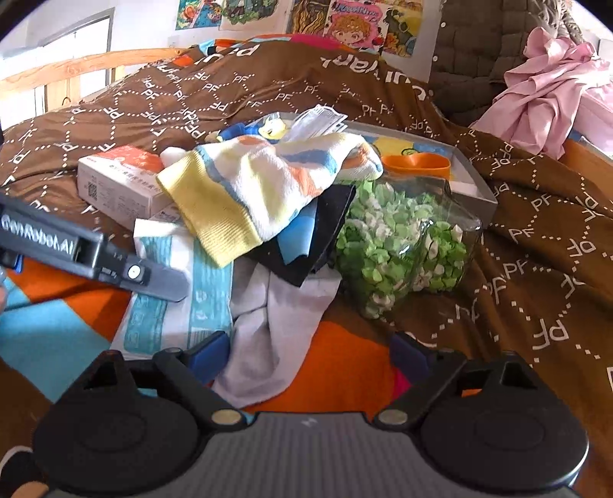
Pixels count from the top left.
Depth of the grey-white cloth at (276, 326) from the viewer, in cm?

Roughly 16.5 cm.

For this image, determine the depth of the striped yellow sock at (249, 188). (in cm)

It's 17.1 cm away.

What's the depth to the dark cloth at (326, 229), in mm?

180 mm or so.

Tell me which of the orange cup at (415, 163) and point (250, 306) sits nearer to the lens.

It's point (250, 306).

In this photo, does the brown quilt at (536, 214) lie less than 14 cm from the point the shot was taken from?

No

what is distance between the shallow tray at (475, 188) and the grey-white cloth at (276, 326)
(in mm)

About 318 mm apart.

